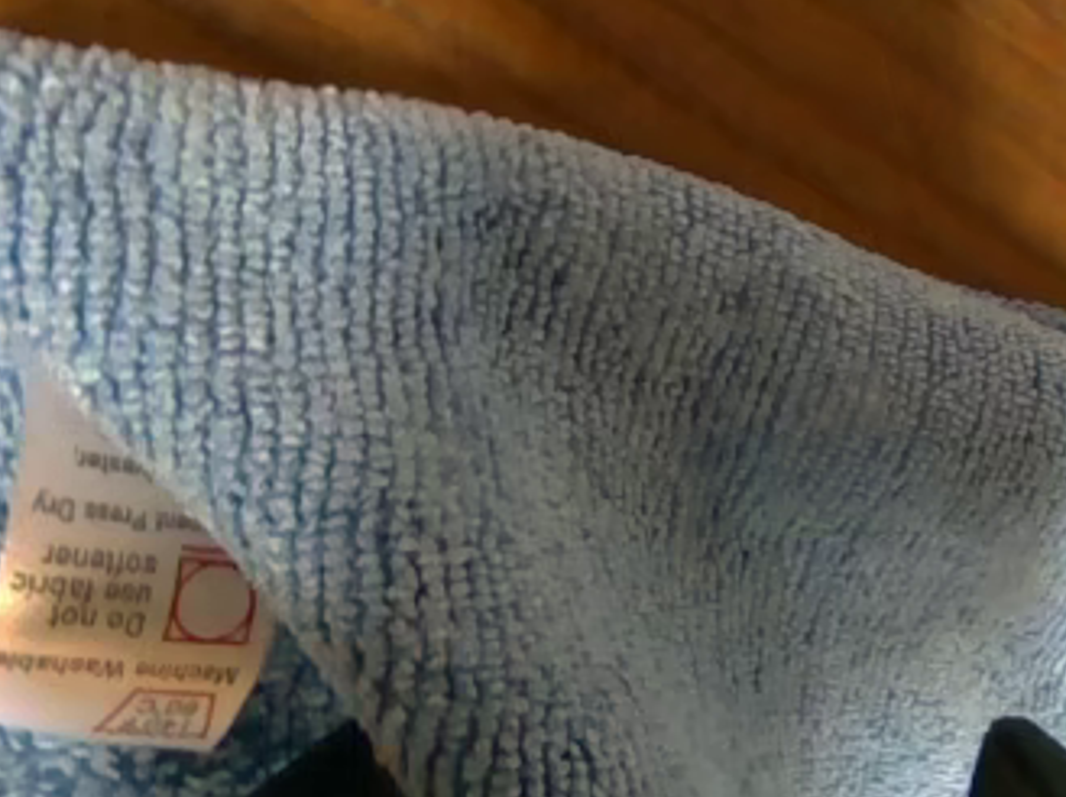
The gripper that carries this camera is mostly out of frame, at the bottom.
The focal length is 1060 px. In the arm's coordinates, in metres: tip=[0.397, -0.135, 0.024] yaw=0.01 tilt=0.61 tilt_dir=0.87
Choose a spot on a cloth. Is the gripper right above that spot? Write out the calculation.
Cloth: at (698, 507)
Where the gripper would land: (672, 769)
Offset right in the picture: about 0.007 m
Offset up in the picture: about 0.022 m
Picture right, in the arm's axes = (cos(yaw), sin(yaw)) = (cos(0.01), sin(0.01)) = (1.000, 0.010)
Picture up, in the arm's axes = (-sin(yaw), cos(yaw)) = (-0.010, 1.000)
Move = offset right * picture right + offset up * picture up = 0.007 * (1.000, 0.010) + 0.022 * (-0.010, 1.000) = (0.007, 0.022) m
Target = tip + move = (0.397, -0.135) + (0.007, 0.022) = (0.404, -0.113) m
Distance to move = sqrt(0.007^2 + 0.022^2) = 0.023 m
Lined up (within 0.02 m)? 0.023 >= 0.02, so no
